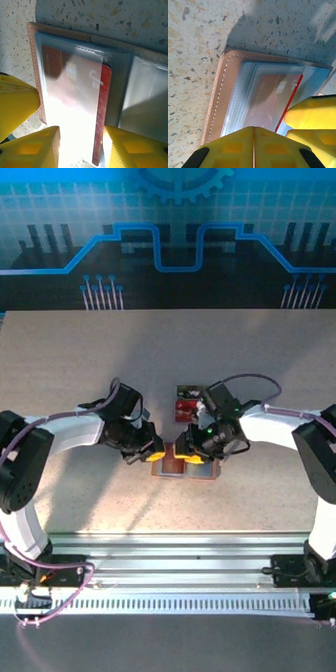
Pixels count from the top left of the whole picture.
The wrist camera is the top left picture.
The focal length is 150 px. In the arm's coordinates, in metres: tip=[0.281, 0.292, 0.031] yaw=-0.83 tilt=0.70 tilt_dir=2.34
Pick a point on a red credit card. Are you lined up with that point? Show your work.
Red credit card: at (105, 95)
Where the gripper would land if lowered vertically: (91, 123)
Gap right in the picture ≈ 0.009 m
Gap up in the picture ≈ 0.026 m
Picture right, in the arm's axes = (cos(yaw), sin(yaw)) = (cos(-0.83), sin(-0.83)) = (0.675, -0.738)
Picture up, in the arm's axes = (-sin(yaw), cos(yaw)) = (0.738, 0.675)
Move = gap right * picture right + gap up * picture up = 0.009 * (0.675, -0.738) + 0.026 * (0.738, 0.675) = (0.025, 0.011) m
Goal = tip + move = (0.281, 0.292) + (0.025, 0.011) = (0.306, 0.303) m
Length of the move = sqrt(0.025^2 + 0.011^2) = 0.027 m
Lined up (within 0.02 m)? 0.027 >= 0.02, so no
